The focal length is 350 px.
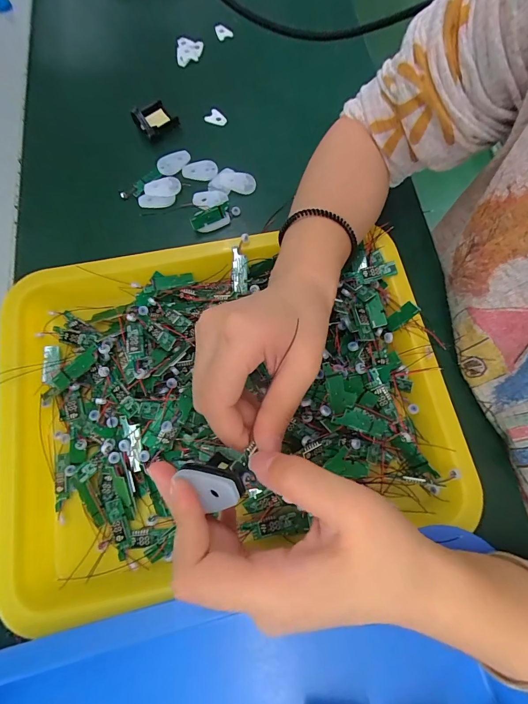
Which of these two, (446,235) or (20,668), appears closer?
(20,668)

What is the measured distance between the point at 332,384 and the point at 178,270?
16.4 cm

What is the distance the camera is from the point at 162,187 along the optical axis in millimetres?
346

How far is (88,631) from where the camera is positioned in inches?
8.23

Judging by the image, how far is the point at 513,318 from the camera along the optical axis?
0.236 meters

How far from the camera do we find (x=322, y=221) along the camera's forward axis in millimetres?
240

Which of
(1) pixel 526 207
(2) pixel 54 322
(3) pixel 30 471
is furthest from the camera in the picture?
(2) pixel 54 322

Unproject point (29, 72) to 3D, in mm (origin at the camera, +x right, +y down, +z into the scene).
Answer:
(-278, -332, 414)

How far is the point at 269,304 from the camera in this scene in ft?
0.611

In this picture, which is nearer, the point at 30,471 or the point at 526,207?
the point at 526,207

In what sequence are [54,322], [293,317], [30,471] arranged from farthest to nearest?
[54,322] → [30,471] → [293,317]

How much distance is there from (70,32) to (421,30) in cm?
46.6

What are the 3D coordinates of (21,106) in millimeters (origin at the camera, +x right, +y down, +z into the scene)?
(-267, -271, 385)

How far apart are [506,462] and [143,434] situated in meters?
0.286

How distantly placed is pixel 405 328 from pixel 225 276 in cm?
15.5

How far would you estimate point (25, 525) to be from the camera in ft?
0.827

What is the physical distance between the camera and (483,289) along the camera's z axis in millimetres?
242

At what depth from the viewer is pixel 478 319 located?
25.5 centimetres

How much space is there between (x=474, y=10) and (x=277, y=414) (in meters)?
0.245

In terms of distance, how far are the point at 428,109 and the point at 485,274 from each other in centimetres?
11.4

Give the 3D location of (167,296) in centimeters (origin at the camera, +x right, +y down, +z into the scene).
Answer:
(-8.4, -4.8, 30.5)

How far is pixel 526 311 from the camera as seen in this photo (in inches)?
8.96
